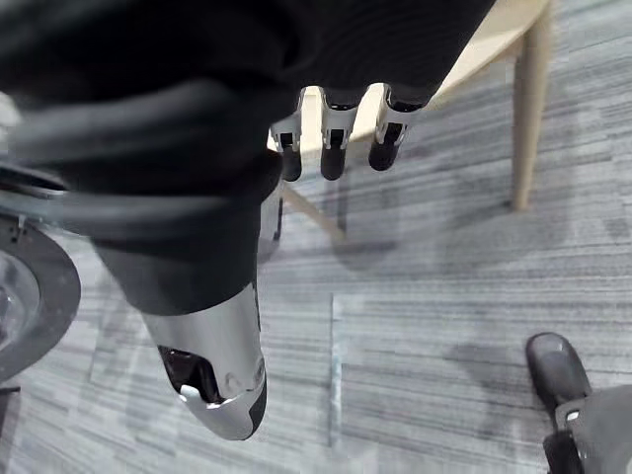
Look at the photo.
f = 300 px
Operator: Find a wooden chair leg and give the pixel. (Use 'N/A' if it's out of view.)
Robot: (528,109)
